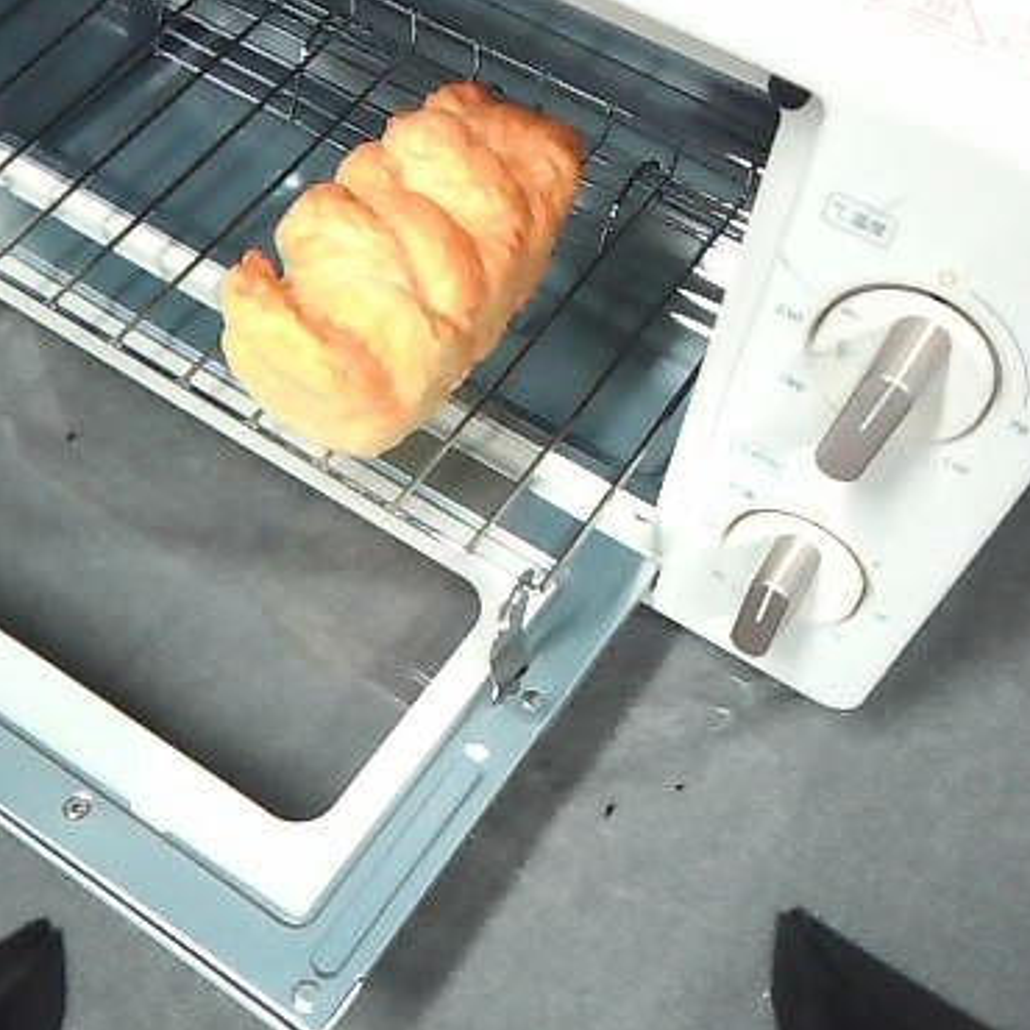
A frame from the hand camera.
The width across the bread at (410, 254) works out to 2 inches.
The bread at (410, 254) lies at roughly 12 inches from the camera.
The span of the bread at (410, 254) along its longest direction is 4 inches.
